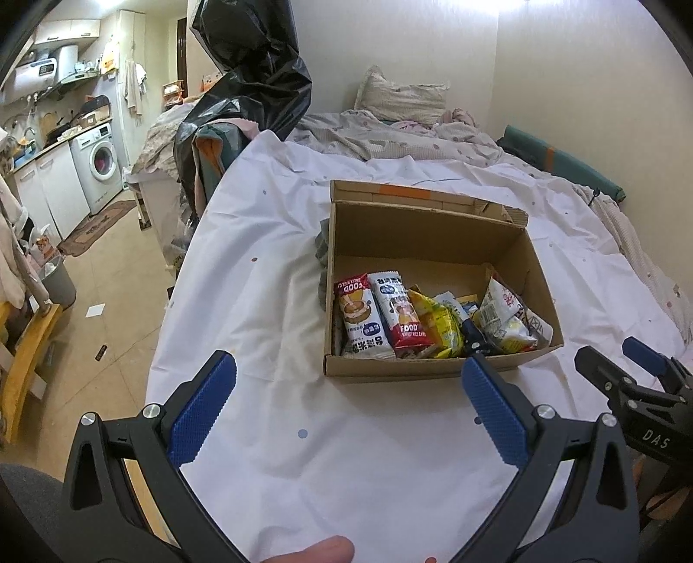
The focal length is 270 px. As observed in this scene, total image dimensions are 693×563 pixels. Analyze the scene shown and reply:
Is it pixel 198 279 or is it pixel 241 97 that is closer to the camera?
pixel 198 279

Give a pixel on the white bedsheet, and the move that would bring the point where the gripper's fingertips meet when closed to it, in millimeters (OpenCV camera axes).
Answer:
[260,268], offset (-139, -49, 277)

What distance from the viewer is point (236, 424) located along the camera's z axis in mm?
233

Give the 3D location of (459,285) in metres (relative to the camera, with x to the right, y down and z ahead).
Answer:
(0.169, 0.012, 0.380)

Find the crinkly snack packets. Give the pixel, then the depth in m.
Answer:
[433, 320], 0.281 m

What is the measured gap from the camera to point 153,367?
0.857 ft

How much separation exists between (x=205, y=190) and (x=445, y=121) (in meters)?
1.444

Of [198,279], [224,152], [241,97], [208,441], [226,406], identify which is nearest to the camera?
[208,441]

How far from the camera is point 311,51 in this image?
3.761 feet

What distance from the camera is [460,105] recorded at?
4.734 ft

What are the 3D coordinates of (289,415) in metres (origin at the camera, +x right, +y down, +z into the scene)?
(-0.061, 0.145, 0.251)

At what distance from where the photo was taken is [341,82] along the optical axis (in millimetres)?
1303

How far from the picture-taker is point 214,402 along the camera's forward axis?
0.084 metres

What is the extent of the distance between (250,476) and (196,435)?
194mm

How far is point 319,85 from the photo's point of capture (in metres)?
1.299

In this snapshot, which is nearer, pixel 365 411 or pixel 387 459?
pixel 387 459

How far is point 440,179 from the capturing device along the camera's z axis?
2.576 ft

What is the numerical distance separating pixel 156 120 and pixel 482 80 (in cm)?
195.6

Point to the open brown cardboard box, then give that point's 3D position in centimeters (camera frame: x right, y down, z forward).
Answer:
[429,242], at (11.4, -4.9, 36.4)

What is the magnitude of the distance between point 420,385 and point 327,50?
1727 millimetres
